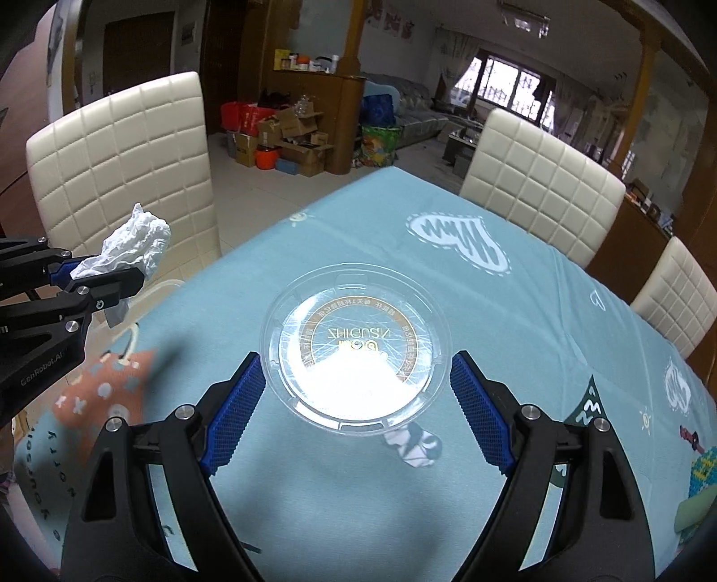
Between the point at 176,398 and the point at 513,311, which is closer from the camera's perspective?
the point at 176,398

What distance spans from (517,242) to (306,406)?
1.468 feet

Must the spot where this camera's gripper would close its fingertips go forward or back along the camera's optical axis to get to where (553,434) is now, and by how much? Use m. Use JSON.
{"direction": "back", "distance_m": 0.073}

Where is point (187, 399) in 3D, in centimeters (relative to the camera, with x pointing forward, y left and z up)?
(17.0, 13.1, -8.6)

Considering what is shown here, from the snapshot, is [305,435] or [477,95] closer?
[305,435]

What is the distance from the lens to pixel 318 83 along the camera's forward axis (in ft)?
5.721

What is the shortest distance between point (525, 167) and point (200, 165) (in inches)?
28.49

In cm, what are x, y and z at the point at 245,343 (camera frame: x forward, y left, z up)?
(21.6, 9.4, -4.7)

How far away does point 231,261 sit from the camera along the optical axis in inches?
10.99

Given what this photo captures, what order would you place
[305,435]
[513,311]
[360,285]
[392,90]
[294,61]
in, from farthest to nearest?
1. [392,90]
2. [294,61]
3. [513,311]
4. [305,435]
5. [360,285]

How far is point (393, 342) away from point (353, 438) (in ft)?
0.317

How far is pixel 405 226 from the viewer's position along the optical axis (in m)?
0.377

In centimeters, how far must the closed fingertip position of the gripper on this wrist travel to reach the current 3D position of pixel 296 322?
3.7

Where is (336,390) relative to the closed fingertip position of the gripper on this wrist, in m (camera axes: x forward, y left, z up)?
(-0.014, 0.010, -0.009)

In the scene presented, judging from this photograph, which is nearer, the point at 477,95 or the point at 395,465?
the point at 395,465

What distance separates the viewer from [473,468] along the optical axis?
168 millimetres

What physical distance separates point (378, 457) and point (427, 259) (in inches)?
9.35

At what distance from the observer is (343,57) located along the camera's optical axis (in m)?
1.579

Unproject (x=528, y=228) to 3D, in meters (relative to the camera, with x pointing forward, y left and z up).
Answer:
(0.577, -0.420, 0.145)

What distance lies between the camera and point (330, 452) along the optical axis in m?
0.168

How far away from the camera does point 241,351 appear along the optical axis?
0.690 feet

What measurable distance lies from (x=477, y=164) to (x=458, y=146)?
8.677 feet

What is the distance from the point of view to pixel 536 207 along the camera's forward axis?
543 mm

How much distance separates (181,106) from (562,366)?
74.0 centimetres

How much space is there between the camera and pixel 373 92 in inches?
85.31

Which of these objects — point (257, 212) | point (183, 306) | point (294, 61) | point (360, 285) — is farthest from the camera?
point (294, 61)

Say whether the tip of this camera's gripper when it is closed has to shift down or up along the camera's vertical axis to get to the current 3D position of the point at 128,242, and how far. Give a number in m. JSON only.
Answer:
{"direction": "up", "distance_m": 0.062}
